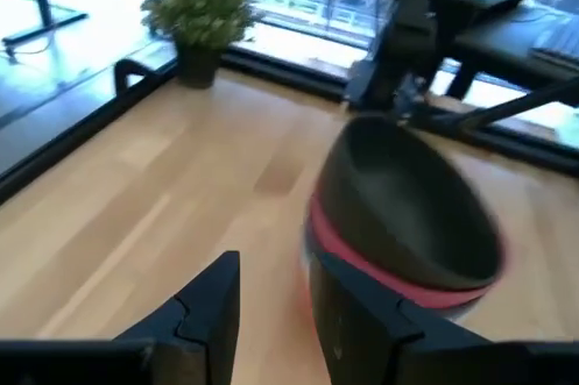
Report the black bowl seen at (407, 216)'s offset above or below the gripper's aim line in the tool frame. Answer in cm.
Move the gripper 7.0 centimetres down.
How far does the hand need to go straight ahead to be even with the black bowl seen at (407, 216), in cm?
Around 21.7 centimetres forward.
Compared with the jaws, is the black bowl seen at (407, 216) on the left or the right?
My answer: right.
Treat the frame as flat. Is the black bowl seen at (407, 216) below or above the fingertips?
The black bowl seen at (407, 216) appears above the fingertips in the frame.
